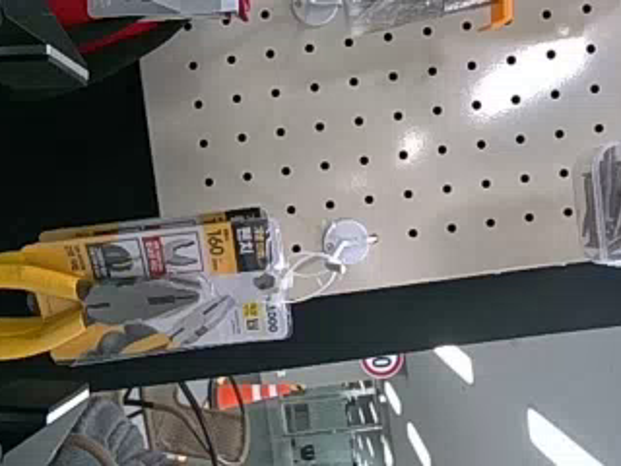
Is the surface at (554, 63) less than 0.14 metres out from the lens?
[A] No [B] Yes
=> [A] No
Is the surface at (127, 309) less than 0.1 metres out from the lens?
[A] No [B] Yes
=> [A] No
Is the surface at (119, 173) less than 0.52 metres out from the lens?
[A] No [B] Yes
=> [B] Yes
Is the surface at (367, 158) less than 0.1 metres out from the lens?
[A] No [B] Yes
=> [A] No
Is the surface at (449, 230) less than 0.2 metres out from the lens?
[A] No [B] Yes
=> [A] No
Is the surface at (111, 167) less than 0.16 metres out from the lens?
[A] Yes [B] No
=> [B] No
